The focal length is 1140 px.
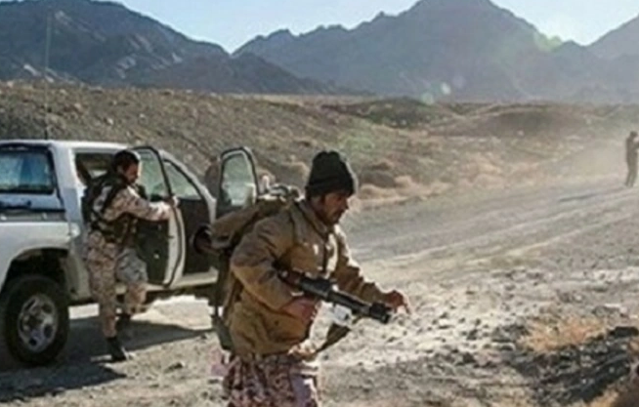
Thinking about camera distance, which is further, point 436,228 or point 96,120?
point 96,120

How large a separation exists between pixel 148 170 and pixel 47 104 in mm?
29058

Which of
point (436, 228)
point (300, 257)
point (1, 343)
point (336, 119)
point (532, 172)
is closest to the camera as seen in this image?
point (300, 257)

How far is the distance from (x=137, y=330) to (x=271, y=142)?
107 ft

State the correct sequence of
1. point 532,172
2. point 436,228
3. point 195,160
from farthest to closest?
1. point 532,172
2. point 195,160
3. point 436,228

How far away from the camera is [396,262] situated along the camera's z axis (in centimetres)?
1783

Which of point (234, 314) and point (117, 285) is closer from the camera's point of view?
point (234, 314)

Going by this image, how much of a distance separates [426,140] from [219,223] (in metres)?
53.8

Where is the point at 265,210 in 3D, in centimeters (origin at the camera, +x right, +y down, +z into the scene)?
(-25, 3, 532)

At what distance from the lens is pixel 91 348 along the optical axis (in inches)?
412

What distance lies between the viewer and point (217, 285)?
5.72 m

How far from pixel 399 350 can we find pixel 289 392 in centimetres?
537

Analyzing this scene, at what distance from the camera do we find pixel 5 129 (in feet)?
116

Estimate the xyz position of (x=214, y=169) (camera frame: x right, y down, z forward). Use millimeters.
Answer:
(-948, -310, 10349)

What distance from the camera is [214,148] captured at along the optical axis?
136ft

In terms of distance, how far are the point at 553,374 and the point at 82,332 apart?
462cm

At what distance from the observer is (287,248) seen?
5.11m

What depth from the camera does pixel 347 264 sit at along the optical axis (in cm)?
559

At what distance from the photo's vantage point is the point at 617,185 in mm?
35135

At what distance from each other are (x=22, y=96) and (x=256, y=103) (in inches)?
612

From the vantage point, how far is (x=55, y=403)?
8.33 m

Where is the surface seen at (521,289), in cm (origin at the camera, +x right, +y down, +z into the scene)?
(256, 109, 1447)
